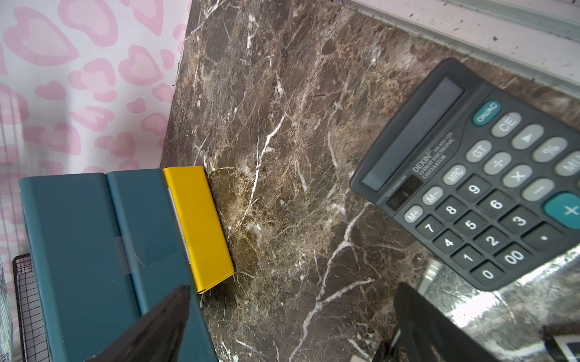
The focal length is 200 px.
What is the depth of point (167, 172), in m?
0.352
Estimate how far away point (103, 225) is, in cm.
26.5
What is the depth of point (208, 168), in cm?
40.4
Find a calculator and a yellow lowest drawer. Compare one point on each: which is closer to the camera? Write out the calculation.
Calculator: pixel (468, 169), depth ≈ 16.0 cm
Yellow lowest drawer: pixel (212, 267), depth ≈ 33.3 cm
Compare the depths: 16.0 < 33.3
Closer: calculator
